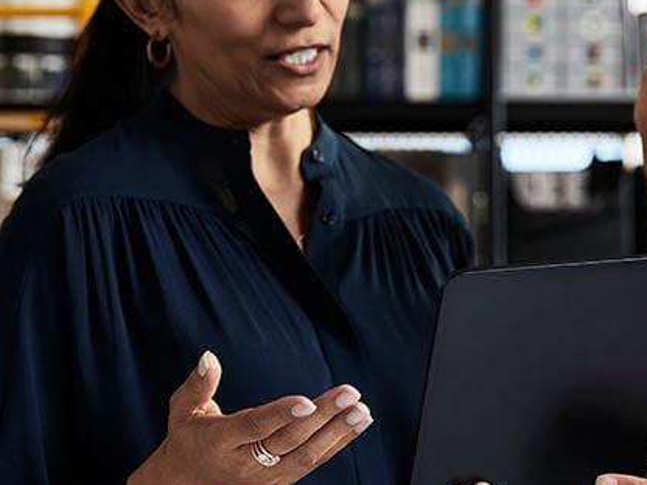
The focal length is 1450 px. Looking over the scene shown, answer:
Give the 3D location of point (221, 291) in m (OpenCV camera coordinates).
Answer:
(-0.08, 0.04, 1.15)

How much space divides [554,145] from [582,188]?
0.37 meters

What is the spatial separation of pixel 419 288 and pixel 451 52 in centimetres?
209

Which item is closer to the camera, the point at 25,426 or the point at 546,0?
the point at 25,426

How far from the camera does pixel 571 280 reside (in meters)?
1.01

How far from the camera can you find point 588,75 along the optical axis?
329 centimetres

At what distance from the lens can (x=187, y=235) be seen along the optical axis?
1167 millimetres

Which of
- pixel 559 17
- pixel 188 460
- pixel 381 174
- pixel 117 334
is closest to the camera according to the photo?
pixel 188 460

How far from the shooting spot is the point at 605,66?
3286 millimetres

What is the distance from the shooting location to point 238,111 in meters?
1.24

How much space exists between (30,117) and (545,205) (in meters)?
1.17

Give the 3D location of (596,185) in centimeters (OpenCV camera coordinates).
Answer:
(62, -13, 326)

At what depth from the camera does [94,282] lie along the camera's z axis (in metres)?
1.12

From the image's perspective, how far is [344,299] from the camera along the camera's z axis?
1.21 meters

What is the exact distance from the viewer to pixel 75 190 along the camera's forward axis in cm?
113

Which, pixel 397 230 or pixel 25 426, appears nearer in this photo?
pixel 25 426

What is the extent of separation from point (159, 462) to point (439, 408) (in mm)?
191

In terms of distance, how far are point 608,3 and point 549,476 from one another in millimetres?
2386

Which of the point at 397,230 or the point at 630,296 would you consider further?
the point at 397,230

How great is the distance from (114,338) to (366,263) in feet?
0.81

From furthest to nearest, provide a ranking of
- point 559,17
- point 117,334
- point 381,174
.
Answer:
point 559,17 > point 381,174 > point 117,334

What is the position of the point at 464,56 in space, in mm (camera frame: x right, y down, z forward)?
(320, -424, 3298)

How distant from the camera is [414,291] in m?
1.27
